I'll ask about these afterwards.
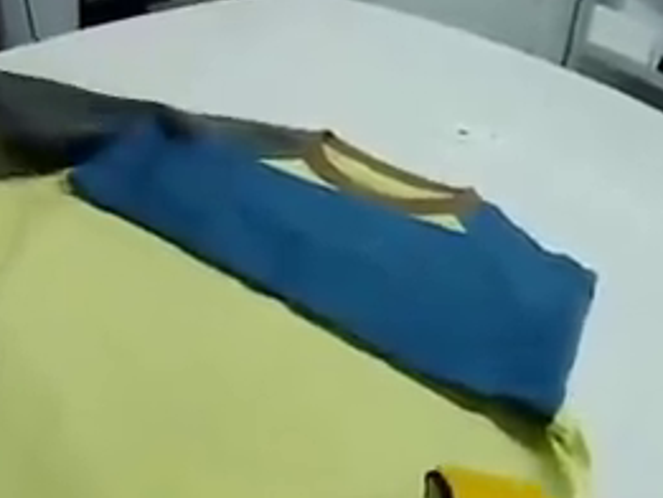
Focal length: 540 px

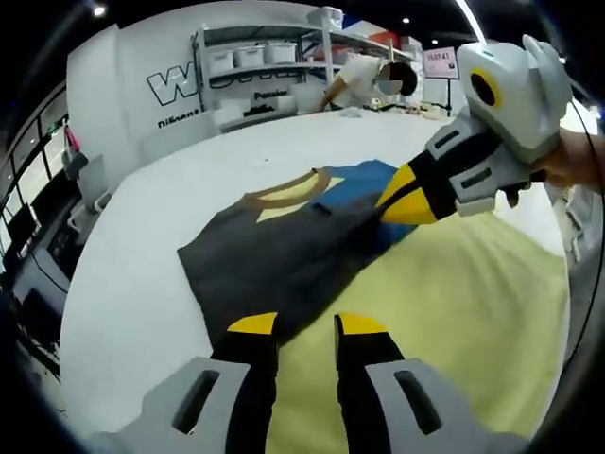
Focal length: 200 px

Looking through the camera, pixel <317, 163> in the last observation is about 35.8 centimetres away.
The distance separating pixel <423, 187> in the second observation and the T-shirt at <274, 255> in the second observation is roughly 13.6 centimetres.
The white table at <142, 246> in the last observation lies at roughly 21.3 centimetres from the camera.
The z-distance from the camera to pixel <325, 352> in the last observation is 11.0 centimetres.
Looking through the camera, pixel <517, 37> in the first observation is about 242.8 centimetres away.
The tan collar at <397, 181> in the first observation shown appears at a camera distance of 38.9 centimetres.
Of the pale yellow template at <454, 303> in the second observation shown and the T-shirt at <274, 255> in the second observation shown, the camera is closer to the pale yellow template.
